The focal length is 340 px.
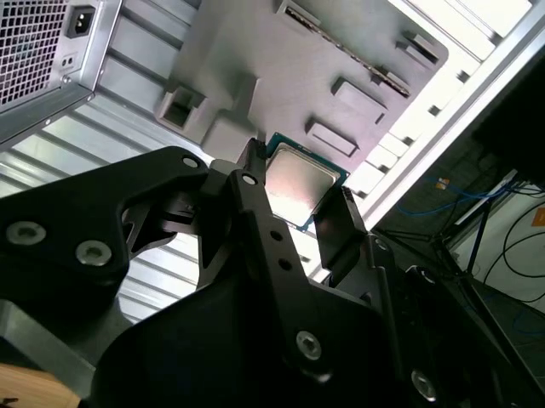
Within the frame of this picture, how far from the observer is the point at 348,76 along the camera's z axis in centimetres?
32.4

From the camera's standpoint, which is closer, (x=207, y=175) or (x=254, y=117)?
(x=207, y=175)

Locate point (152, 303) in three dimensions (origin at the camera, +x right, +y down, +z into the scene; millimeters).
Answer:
(-179, 153, 506)

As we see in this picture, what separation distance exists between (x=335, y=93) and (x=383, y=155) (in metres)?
0.099

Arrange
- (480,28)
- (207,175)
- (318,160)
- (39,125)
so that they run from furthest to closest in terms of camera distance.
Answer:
(480,28) → (39,125) → (318,160) → (207,175)

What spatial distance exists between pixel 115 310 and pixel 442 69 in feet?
1.181

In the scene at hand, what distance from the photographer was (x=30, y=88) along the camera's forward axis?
25.4cm

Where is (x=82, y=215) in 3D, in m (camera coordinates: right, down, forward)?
(-0.040, 0.003, 0.071)

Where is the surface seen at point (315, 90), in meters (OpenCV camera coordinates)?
(0.043, -0.110, 0.331)

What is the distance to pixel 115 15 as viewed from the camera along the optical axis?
29.5 centimetres

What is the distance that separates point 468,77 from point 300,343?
362 mm

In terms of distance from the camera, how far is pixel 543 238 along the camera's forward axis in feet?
4.384

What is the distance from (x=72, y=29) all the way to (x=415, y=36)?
280 mm

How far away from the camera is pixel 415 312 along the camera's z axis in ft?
0.287

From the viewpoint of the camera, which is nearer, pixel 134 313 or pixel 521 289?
pixel 134 313

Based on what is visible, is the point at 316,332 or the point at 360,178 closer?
the point at 316,332

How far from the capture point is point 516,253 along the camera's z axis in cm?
138.2

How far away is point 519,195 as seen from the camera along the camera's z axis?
122.3 centimetres

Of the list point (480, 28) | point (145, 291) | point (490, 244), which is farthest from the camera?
point (490, 244)

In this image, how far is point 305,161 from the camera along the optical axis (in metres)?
0.141

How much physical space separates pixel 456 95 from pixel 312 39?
0.160m

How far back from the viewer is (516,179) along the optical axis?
3.476ft

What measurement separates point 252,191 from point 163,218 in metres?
0.029
